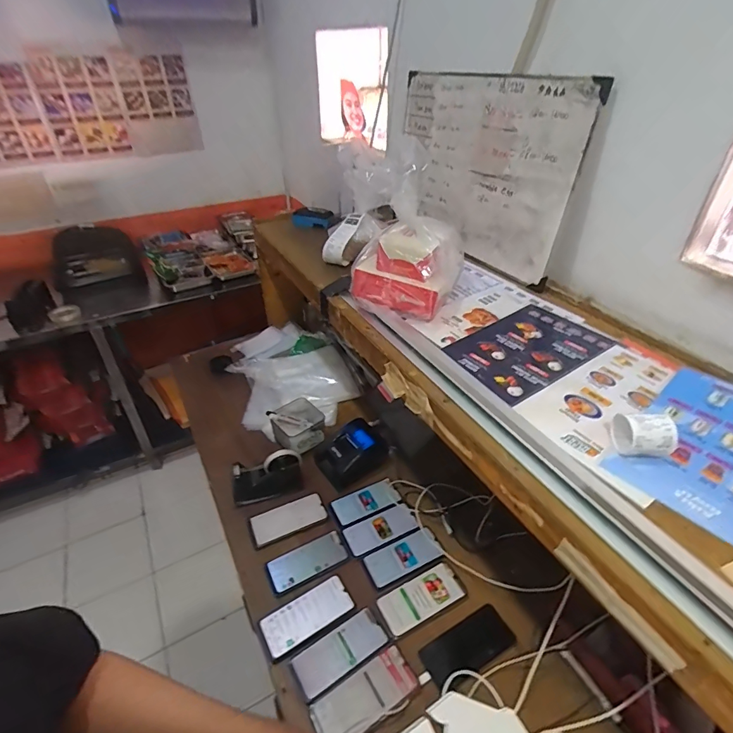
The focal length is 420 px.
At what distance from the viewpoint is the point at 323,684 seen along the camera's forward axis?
683 millimetres

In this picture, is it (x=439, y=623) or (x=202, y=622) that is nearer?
(x=439, y=623)

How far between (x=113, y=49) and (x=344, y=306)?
141.5 centimetres

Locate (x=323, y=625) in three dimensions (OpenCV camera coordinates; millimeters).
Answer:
(-77, 460, 753)

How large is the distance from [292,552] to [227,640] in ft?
2.739

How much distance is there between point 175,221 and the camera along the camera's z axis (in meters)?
1.861

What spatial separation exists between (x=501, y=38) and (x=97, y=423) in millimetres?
2139

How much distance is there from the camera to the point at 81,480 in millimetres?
1801

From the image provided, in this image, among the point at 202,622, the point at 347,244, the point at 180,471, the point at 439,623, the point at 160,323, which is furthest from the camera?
the point at 180,471

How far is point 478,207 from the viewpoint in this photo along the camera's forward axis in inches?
39.09

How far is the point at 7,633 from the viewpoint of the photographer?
0.337 meters

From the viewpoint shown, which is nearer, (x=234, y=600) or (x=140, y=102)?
(x=234, y=600)

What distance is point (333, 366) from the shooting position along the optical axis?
1345 millimetres

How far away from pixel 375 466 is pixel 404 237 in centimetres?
54.6

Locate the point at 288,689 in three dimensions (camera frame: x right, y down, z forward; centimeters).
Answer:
(-12.5, 52.0, 68.2)

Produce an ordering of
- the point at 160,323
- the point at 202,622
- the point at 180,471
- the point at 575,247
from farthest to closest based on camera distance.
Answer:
the point at 180,471 → the point at 160,323 → the point at 202,622 → the point at 575,247

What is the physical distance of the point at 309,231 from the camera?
1209 millimetres

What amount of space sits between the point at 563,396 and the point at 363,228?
609mm

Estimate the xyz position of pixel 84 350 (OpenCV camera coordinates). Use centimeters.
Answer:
(-110.4, -6.3, 165.7)

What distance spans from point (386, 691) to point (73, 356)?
162.9cm

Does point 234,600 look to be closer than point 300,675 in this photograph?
No

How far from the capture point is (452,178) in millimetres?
1072

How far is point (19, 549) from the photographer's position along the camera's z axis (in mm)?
1608
